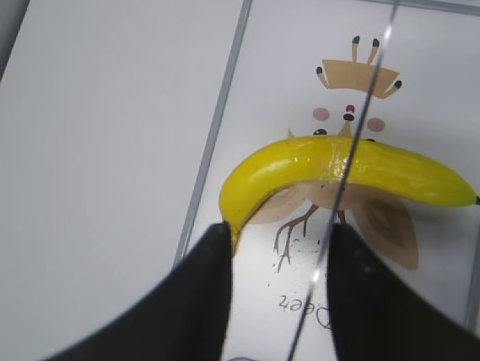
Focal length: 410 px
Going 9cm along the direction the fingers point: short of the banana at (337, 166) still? yes
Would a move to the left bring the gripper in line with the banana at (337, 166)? no
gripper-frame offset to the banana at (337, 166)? 4.4cm to the right, 4.3cm down and 16.8cm forward
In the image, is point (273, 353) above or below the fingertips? below
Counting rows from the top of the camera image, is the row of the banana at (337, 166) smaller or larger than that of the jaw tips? smaller
